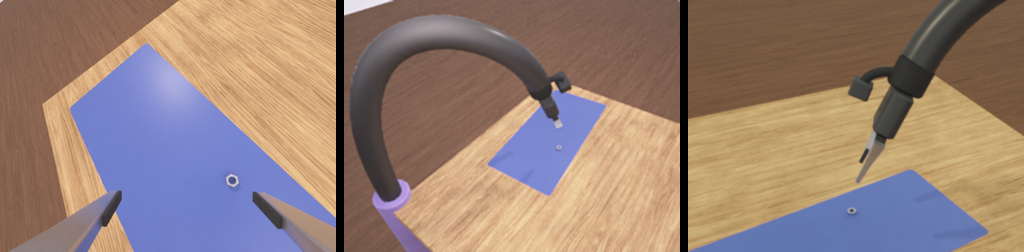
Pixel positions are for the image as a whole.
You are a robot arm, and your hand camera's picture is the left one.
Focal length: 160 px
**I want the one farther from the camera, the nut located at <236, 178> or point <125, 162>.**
point <125, 162>

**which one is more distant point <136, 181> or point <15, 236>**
point <15, 236>

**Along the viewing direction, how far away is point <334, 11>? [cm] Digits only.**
22.6

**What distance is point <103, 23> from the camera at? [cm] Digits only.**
176.6

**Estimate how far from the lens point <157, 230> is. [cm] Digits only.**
20.2

